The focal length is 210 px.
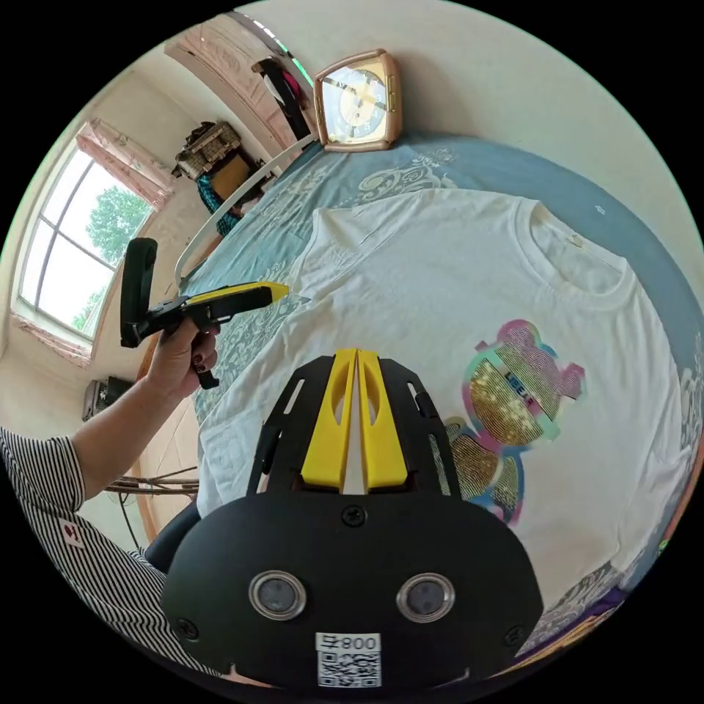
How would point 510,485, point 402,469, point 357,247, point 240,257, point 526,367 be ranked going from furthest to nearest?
point 240,257 → point 357,247 → point 526,367 → point 510,485 → point 402,469

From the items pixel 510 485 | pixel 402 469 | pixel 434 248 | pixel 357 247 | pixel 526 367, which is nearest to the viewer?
pixel 402 469

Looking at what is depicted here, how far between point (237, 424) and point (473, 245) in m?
0.436

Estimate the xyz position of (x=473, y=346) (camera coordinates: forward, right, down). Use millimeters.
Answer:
(194, 124, -13)

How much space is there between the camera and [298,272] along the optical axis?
35.6 centimetres

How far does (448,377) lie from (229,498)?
1.194 feet

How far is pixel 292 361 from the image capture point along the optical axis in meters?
0.284

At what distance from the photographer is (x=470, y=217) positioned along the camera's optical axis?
236mm

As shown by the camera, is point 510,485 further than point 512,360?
No

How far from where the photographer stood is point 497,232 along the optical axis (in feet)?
0.698

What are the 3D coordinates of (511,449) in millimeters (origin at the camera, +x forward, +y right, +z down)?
(148, 147, 84)

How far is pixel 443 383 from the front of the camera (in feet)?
0.641

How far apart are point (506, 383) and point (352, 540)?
7.84 inches

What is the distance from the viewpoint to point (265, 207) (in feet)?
1.823

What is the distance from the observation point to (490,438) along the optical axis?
16.0cm

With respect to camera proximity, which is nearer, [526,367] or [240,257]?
[526,367]

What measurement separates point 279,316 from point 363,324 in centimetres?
16.2

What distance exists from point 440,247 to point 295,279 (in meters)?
0.251

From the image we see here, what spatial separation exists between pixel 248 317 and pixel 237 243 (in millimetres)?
377

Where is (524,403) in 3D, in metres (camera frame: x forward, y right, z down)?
(0.155, 0.164, 0.043)

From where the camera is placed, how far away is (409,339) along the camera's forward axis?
8.86 inches

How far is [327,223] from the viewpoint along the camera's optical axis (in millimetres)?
372

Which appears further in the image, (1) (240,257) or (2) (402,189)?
(1) (240,257)
